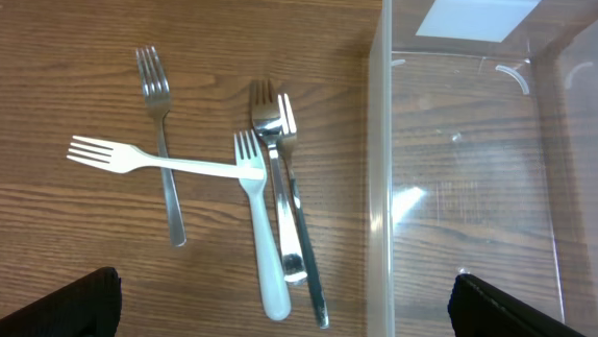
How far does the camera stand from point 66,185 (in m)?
0.296

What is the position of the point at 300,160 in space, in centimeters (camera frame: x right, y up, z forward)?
(0.1, 0.8, 30.9)

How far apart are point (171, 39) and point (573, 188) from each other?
405 millimetres

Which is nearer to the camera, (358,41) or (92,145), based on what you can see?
(92,145)

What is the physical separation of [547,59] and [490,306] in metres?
0.352

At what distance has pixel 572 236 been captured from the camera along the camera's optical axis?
30.2 cm

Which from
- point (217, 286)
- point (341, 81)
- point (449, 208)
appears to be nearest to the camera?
point (217, 286)

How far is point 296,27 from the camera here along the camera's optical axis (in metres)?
0.341

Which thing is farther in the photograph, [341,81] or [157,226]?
[341,81]

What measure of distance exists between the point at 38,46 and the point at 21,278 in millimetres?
223

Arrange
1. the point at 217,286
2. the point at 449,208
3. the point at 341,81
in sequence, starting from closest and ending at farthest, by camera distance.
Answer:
the point at 217,286 → the point at 449,208 → the point at 341,81

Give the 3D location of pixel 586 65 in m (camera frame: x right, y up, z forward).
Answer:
(0.283, 0.102, 0.339)

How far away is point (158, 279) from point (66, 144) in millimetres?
154

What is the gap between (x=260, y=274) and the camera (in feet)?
0.927

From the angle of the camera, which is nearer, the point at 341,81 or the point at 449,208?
the point at 449,208

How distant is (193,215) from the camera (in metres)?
0.294

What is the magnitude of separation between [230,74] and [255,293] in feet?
0.666

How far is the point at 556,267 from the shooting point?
295 mm

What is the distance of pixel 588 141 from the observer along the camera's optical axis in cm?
32.2

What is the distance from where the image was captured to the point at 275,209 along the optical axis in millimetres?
297

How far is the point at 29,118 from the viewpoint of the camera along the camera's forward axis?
310 millimetres

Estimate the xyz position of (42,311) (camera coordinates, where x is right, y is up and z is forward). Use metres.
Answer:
(-0.051, -0.029, 0.065)

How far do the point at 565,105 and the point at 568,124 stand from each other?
0.019 metres
